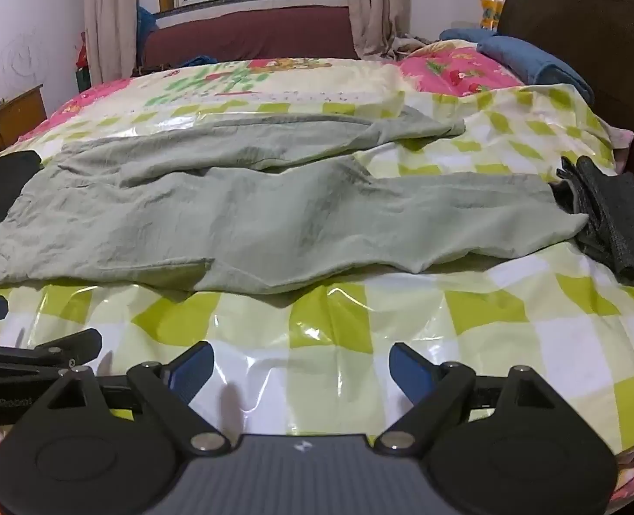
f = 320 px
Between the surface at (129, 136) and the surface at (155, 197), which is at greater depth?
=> The surface at (129, 136).
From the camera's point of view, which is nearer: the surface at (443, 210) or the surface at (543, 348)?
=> The surface at (543, 348).
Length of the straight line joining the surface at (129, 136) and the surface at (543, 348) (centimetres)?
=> 62.6 cm.
